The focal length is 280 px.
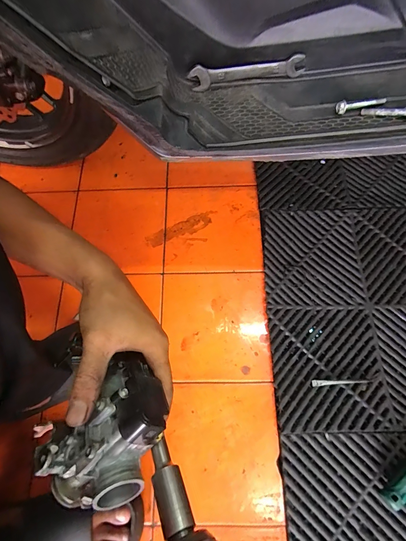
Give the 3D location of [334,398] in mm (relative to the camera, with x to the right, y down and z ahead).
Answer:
(221, 215, 467)

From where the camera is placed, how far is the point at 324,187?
60.9 cm

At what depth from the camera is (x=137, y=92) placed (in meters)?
0.25

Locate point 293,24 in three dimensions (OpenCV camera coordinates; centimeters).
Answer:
(8.8, -23.9, 27.0)

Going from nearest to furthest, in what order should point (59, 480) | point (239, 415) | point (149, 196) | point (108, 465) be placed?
point (108, 465), point (59, 480), point (239, 415), point (149, 196)

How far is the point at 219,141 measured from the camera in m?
0.30

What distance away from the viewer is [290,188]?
61.2 centimetres

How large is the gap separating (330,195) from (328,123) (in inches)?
13.69

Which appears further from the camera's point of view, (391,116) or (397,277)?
(397,277)

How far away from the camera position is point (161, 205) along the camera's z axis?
0.61 m

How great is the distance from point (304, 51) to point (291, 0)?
48 millimetres

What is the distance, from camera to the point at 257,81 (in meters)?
0.31

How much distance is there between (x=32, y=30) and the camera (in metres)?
0.18

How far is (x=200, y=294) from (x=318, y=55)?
1.266ft

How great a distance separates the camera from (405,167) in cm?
62.9

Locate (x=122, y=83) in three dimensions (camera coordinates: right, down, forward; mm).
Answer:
(-68, -158, 234)

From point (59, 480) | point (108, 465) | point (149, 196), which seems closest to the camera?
point (108, 465)

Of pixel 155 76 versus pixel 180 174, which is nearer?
pixel 155 76

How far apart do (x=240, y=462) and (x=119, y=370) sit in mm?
311

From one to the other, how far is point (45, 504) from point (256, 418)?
32.9 centimetres

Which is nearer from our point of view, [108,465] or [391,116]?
[108,465]

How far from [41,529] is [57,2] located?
1.911 feet

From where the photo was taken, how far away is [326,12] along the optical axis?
0.26m
